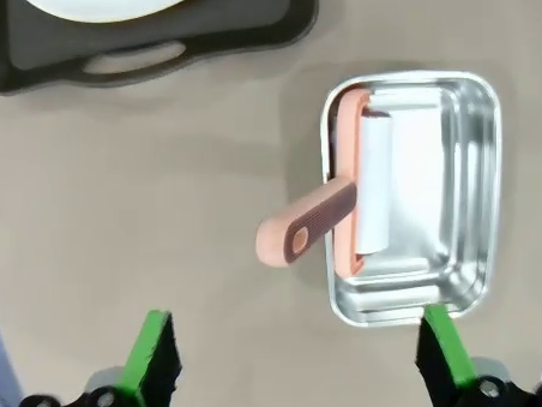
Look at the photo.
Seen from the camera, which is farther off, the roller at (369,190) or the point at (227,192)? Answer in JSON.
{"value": "point at (227,192)"}
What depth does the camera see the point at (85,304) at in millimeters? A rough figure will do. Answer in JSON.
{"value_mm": 381}
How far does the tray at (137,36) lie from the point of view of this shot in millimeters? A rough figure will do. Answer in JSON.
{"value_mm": 318}
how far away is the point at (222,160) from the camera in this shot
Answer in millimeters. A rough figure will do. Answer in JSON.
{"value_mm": 343}
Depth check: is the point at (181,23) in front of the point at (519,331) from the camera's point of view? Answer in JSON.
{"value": true}
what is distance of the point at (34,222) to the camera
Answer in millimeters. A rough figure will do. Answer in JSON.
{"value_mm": 361}
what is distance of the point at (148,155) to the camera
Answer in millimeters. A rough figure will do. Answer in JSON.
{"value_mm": 343}
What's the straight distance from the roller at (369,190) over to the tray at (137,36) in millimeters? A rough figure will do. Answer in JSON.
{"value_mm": 215}
